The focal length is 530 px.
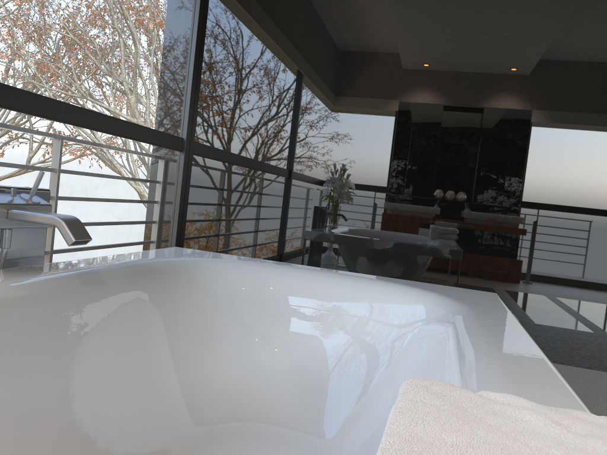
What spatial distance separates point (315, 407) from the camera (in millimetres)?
1750

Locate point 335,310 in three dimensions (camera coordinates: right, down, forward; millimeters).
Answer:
(117, 320, 1901)

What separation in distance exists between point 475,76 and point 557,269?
1.21 m

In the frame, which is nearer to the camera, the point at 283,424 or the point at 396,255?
the point at 283,424

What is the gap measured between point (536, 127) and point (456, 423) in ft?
9.85

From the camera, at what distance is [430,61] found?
3.14m

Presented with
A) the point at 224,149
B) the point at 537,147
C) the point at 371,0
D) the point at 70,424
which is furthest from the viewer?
the point at 224,149

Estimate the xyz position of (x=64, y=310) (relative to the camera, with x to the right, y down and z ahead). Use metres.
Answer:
(-0.60, 0.22, 1.32)

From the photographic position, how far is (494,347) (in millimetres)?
1117

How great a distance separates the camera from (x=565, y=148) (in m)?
2.97

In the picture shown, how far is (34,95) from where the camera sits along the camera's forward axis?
2.17 meters

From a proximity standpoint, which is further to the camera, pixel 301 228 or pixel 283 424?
pixel 301 228

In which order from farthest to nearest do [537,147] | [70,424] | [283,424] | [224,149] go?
[224,149] → [537,147] → [283,424] → [70,424]

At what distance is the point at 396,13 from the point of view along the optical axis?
3.19 meters

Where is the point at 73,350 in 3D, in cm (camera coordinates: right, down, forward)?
(-58, 32, 132)

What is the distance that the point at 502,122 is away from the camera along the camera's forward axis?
120 inches

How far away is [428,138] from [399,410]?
294cm

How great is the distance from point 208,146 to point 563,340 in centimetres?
247

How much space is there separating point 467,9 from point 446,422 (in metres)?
3.19

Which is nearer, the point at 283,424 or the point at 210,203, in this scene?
the point at 283,424

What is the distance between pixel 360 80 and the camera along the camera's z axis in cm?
325

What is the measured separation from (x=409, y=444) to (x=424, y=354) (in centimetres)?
130

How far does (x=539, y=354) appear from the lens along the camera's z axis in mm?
1098
